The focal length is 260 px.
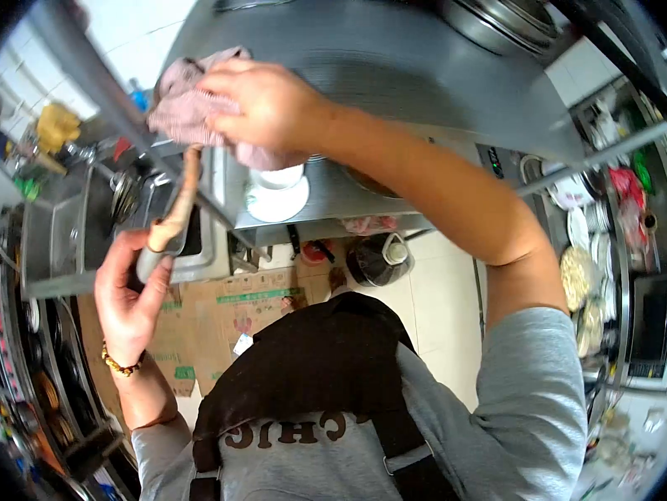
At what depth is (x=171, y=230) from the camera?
149mm

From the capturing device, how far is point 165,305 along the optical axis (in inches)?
48.84

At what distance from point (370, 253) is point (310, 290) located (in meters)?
0.453

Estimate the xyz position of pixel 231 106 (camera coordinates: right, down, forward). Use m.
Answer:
(-0.085, -0.120, 0.176)

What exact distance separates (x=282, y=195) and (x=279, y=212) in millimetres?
42

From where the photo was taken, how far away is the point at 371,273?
1129 mm

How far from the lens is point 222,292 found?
4.290 ft

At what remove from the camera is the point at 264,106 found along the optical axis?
0.533ft

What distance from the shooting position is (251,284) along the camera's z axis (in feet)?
4.348

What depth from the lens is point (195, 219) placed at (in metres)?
0.633

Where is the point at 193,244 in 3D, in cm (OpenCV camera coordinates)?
(-38.2, -1.8, 62.2)

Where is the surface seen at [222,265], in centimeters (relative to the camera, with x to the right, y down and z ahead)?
(-28.8, 3.9, 61.7)

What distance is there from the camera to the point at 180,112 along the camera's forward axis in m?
0.174

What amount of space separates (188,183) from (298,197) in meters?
0.459

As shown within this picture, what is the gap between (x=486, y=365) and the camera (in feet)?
0.535
